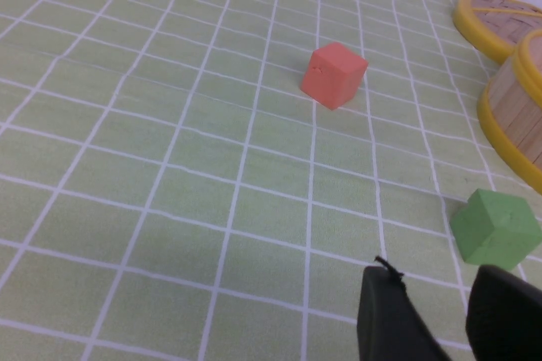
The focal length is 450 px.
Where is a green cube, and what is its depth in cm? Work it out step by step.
Location: (496, 232)
Opposite edges: (462, 257), (526, 201)
Size in the image = √((526 − 462)² + (257 − 201)²) = 85 px
Physical size ≈ 5.4 cm
Depth = focal length × physical size ÷ size in the image = 450 × 5.4 ÷ 85 = 28.6 cm
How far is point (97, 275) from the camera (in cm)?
22.1
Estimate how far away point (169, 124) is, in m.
0.310
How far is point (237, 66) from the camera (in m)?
0.382
